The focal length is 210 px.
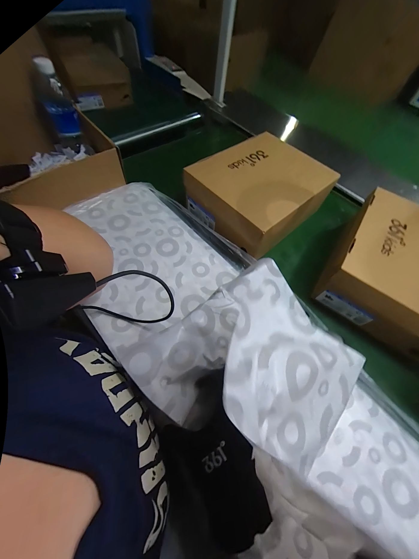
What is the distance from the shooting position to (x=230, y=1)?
0.545 meters

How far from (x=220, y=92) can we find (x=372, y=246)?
0.748 m

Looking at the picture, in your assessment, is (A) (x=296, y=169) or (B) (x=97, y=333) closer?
(B) (x=97, y=333)

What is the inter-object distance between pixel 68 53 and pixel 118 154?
1.046ft

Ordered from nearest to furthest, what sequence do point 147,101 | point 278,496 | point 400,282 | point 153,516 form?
point 278,496, point 153,516, point 400,282, point 147,101

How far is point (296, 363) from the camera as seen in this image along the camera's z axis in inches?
7.92

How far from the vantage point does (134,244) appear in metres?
0.427

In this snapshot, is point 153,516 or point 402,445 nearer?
point 153,516

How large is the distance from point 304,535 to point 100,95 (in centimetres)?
95.4

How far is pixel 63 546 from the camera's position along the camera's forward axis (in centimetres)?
12.8

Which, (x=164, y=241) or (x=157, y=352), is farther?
(x=164, y=241)

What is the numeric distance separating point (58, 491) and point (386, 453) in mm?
400

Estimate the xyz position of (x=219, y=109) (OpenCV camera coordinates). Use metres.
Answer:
(0.036, -0.622, 0.759)

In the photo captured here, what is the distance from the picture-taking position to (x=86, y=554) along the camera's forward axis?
5.14 inches

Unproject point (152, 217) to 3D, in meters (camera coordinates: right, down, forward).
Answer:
(-0.126, -0.137, 0.455)

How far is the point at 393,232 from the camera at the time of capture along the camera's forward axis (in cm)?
42.2

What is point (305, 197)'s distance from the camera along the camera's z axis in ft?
1.502

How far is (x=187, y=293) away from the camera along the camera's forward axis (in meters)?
0.392

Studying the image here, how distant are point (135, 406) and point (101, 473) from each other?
0.074 m

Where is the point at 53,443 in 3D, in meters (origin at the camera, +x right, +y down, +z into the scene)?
(-0.113, 0.119, 0.150)

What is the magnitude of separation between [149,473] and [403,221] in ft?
2.004

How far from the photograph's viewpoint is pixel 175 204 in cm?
49.7

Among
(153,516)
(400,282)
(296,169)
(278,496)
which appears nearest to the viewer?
(278,496)
